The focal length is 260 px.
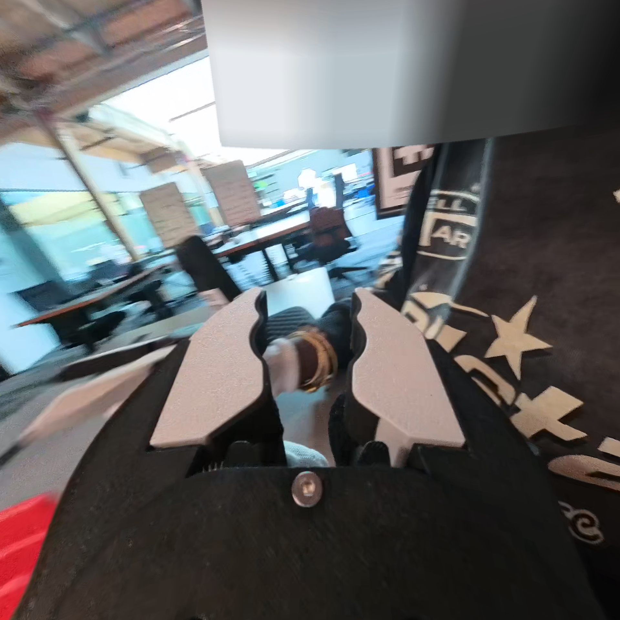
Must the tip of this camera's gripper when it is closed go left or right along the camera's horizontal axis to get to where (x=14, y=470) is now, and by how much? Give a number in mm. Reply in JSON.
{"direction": "left", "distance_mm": 442}

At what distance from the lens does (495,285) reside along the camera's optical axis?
19.0 centimetres

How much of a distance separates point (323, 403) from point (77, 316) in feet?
9.419

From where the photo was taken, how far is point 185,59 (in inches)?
131.92

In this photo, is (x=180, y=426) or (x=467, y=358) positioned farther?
(x=467, y=358)

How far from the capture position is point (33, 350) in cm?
402.8

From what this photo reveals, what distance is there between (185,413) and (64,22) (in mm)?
4635

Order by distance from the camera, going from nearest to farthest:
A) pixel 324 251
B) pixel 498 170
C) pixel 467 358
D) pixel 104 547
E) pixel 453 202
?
pixel 104 547, pixel 498 170, pixel 467 358, pixel 453 202, pixel 324 251

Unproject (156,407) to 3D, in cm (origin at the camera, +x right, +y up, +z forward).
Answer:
(-4.1, -2.6, 6.9)

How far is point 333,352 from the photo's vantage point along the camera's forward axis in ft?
0.982

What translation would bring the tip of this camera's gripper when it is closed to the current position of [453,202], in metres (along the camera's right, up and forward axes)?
(0.135, 0.092, 0.101)

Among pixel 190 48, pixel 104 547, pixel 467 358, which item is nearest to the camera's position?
pixel 104 547

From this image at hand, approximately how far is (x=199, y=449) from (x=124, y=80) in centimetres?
512.4

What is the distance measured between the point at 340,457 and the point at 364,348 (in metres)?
0.189

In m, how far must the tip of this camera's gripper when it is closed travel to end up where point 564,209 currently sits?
0.157

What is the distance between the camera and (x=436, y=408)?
0.068 meters

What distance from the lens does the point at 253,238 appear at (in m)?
1.948

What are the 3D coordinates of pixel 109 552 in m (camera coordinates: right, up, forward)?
(-0.032, -0.039, 0.042)

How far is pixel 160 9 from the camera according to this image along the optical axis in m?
3.107

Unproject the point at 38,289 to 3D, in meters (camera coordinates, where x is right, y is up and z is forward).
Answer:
(-2.624, 0.195, 2.514)

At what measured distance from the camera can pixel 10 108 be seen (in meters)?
3.455

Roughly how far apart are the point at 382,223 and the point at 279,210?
92.24 inches

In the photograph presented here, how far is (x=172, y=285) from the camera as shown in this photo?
4654 millimetres

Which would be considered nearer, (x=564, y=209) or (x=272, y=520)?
(x=272, y=520)

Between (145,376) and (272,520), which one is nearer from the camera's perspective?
(272,520)

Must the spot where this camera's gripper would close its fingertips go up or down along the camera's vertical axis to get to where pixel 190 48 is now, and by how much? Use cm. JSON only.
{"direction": "up", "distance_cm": 330.2}

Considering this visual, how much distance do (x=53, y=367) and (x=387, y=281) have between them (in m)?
4.675
